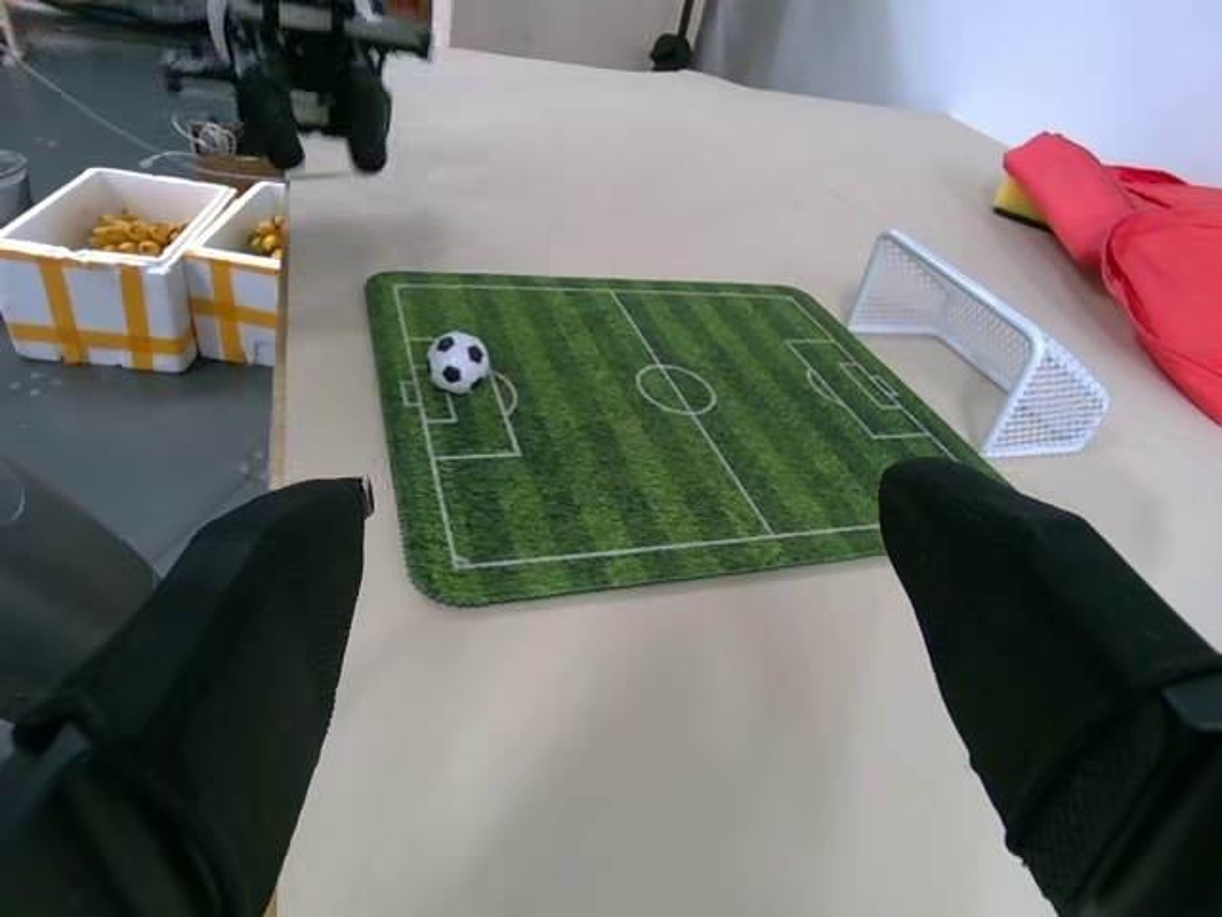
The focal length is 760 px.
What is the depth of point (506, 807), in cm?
16.1
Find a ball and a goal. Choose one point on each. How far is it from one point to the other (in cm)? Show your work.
Ball: pixel (461, 363), depth ≈ 27.4 cm
Goal: pixel (913, 295), depth ≈ 39.2 cm
Difference in the image plane ≈ 22.0 cm
Depth difference = 39.2 − 27.4 = 11.8 cm
Straight-line distance = √(difference in the image plane² + depth difference²) = √(22.0² + 11.8²) = 25.0 cm
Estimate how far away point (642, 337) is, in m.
0.341
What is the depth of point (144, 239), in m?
1.460
